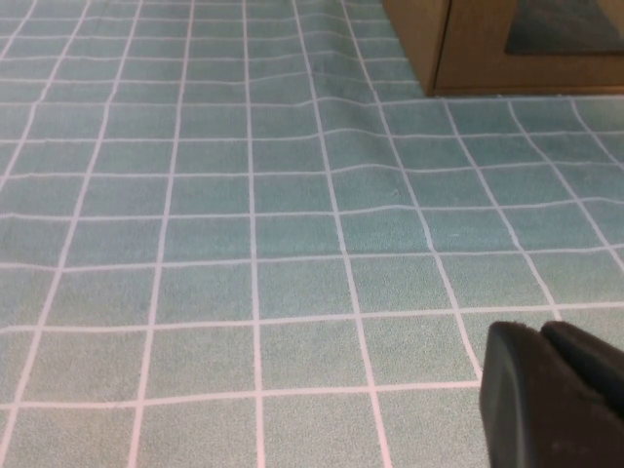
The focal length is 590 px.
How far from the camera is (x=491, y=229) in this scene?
0.309m

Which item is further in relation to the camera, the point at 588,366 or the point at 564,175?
the point at 564,175

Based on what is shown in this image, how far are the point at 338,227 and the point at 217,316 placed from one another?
8.2cm

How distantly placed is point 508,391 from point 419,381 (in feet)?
0.467

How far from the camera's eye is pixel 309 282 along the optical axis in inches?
10.84

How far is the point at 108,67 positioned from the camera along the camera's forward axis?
43.0 centimetres

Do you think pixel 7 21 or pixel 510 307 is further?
pixel 7 21

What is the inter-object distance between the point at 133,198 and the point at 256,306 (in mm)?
103

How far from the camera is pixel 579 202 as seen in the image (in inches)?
13.01

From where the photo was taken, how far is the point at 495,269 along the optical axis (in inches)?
11.28

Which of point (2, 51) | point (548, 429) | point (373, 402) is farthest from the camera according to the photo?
point (2, 51)

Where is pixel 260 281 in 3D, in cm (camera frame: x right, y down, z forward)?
(-2.4, 2.0, 27.5)

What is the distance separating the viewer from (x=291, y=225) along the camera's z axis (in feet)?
1.001

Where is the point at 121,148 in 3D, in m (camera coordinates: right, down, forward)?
(-0.113, -0.054, 0.352)

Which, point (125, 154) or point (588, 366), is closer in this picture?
point (588, 366)

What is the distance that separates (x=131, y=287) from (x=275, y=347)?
0.074 meters

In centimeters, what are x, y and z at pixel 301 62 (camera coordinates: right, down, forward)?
(-0.9, -13.2, 44.6)

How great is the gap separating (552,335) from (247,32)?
0.429 m

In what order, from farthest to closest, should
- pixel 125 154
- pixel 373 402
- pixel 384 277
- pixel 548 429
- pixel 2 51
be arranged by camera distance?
pixel 2 51
pixel 125 154
pixel 384 277
pixel 373 402
pixel 548 429

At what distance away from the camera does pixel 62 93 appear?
0.399 m

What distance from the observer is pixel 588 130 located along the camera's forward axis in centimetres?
39.0

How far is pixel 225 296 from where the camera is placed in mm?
267

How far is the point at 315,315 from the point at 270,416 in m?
0.053
